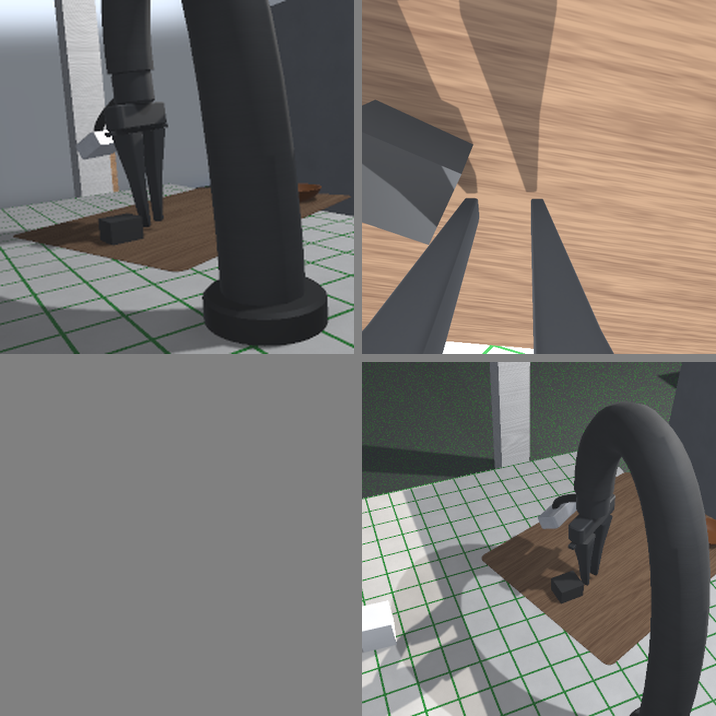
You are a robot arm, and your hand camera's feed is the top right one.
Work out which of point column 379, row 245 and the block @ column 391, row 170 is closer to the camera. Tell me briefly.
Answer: Looks like the block @ column 391, row 170.
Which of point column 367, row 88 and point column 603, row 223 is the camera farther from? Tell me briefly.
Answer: Point column 603, row 223 is deeper.
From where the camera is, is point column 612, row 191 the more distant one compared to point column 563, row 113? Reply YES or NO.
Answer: YES.
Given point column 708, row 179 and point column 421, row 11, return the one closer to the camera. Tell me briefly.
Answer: point column 421, row 11
